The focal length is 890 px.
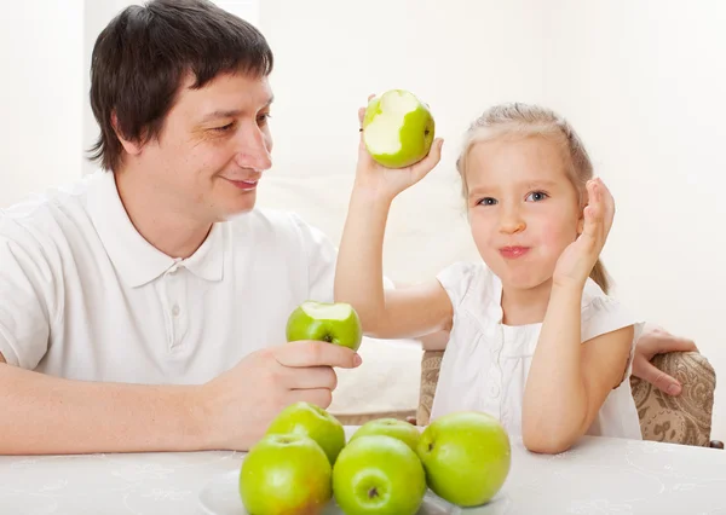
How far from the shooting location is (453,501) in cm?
92

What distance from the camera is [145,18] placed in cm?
170

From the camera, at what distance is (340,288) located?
5.36 ft

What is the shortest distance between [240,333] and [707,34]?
2377 millimetres

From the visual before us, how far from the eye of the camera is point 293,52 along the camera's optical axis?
379 centimetres

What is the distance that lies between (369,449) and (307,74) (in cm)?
314

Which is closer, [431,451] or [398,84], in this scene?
[431,451]

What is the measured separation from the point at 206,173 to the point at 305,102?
2.27 metres

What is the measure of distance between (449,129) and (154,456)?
3041mm

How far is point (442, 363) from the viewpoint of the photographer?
5.97ft

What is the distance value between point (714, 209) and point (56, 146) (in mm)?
2449

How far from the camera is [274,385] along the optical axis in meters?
1.21

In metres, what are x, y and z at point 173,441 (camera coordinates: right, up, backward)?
(-0.26, -0.25, -1.21)

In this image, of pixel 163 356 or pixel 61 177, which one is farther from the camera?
pixel 61 177

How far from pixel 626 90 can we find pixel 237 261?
97.2 inches

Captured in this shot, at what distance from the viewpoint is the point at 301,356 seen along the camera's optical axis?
117 cm

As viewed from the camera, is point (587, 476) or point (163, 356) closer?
point (587, 476)

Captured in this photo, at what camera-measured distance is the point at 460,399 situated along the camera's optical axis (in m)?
1.72

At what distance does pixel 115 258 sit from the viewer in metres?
1.67

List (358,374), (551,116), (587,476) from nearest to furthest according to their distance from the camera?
(587,476), (551,116), (358,374)

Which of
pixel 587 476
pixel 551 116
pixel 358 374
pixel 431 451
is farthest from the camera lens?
pixel 358 374

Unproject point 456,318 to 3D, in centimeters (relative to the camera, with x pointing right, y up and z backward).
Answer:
(19, -12, -180)

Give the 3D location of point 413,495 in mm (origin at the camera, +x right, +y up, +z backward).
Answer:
(48, -227, -852)
